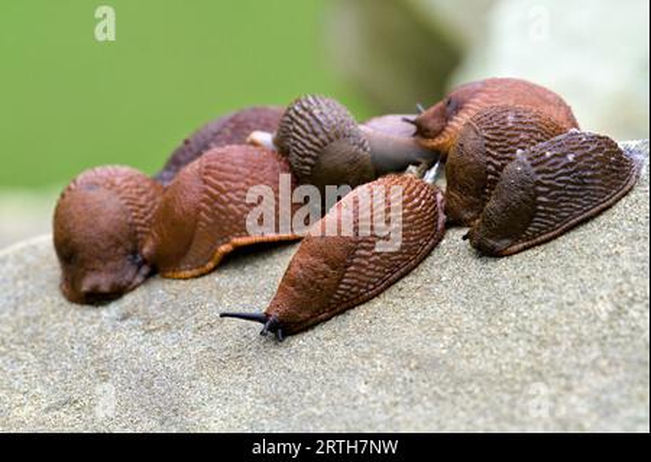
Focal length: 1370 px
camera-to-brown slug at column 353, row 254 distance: 46.2 centimeters.
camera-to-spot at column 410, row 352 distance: 43.4 centimeters.
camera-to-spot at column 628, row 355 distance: 40.3 centimeters.
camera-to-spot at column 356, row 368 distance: 43.6 centimeters.
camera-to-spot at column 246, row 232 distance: 51.0 centimeters.
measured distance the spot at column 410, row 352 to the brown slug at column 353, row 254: 4.5 centimeters.
